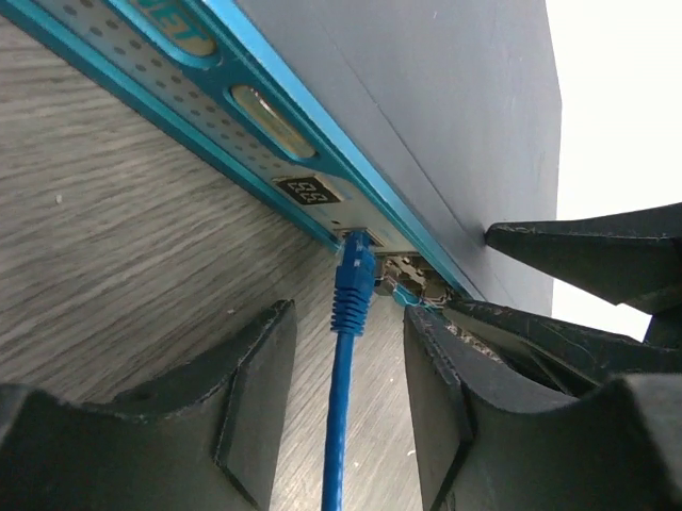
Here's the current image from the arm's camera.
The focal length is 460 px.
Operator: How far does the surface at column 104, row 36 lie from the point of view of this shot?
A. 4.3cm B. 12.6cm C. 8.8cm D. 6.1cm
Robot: C
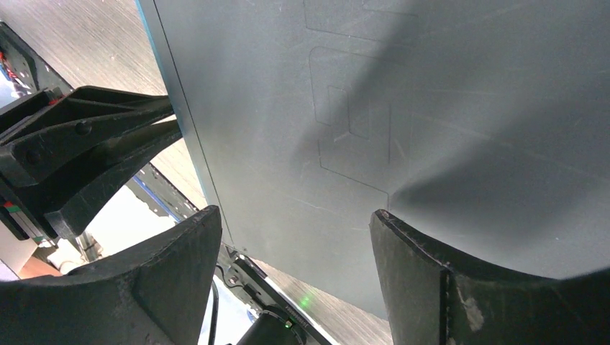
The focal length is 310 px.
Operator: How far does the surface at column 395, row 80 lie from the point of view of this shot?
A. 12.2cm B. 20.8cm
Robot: A
